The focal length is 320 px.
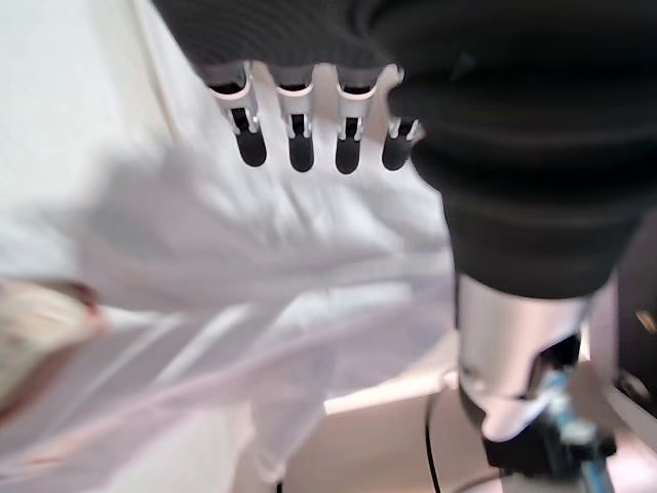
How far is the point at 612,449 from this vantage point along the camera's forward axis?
19.7 centimetres

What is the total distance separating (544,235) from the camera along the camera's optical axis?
0.06 meters

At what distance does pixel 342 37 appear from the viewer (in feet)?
0.21

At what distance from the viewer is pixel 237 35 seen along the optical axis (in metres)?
0.07

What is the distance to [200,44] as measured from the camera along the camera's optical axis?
2.95 inches

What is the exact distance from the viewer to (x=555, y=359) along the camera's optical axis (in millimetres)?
96

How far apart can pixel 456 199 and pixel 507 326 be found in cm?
4.1

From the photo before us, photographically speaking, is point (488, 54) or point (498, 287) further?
point (498, 287)

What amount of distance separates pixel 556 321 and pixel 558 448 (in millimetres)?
176

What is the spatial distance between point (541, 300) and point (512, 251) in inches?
0.61

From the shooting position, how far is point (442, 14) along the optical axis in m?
0.05

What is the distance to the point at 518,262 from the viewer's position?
0.239 feet

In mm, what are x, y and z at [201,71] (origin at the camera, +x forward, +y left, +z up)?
(92, 39, 56)

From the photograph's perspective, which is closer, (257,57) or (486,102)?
(486,102)

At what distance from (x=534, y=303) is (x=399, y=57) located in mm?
63

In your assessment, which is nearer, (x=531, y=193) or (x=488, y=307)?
(x=531, y=193)

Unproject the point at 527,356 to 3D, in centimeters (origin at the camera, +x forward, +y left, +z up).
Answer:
(9.3, -5.6, -2.7)
